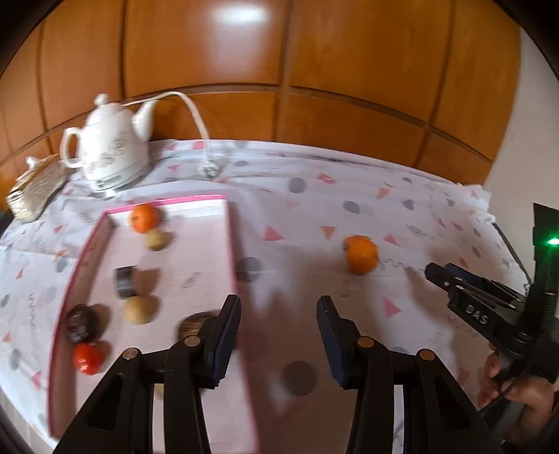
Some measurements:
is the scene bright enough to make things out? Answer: yes, it's well lit and most things are easy to see.
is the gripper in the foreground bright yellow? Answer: no, it's black
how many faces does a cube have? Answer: a cube has six faces.
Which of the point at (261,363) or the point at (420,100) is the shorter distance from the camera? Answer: The point at (261,363).
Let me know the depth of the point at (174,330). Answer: ~16.6 cm.
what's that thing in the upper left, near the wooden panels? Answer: it's a white kettle or teapot with a spout and a handle.
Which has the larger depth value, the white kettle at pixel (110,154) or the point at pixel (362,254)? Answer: The white kettle.
